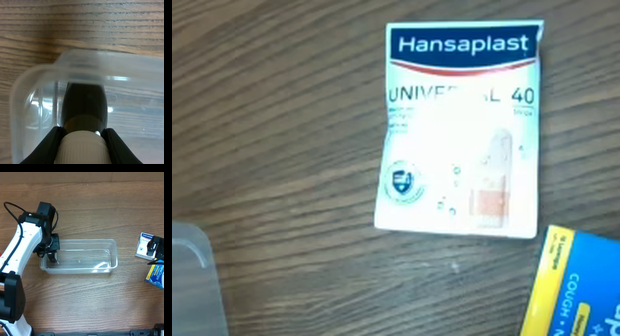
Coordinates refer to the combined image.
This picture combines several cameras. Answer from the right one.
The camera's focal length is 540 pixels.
How broad is the white Hansaplast box at (x=461, y=126)? Roughly is fine.
73 mm.
Before I go further, how long is the white Hansaplast box at (x=461, y=126)? Roughly is fine.
105 mm.
